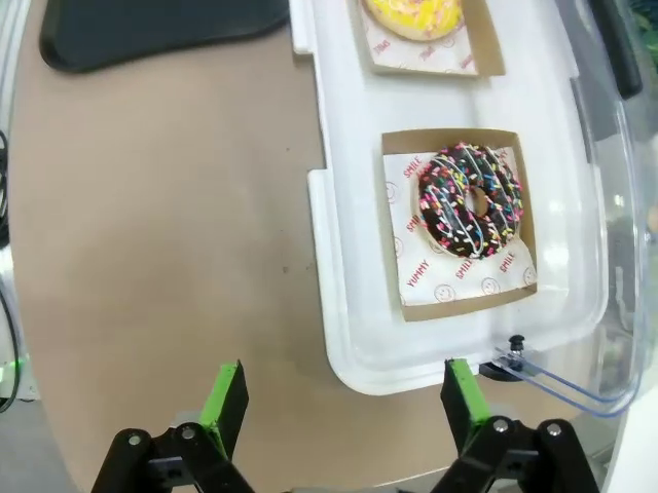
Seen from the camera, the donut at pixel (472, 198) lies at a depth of 26cm.
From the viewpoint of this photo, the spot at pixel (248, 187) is 29cm away.
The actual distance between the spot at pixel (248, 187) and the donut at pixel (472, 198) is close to 17cm.
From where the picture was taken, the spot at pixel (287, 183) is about 29cm away.
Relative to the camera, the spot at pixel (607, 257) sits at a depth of 30cm.
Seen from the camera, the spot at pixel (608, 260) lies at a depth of 30cm.
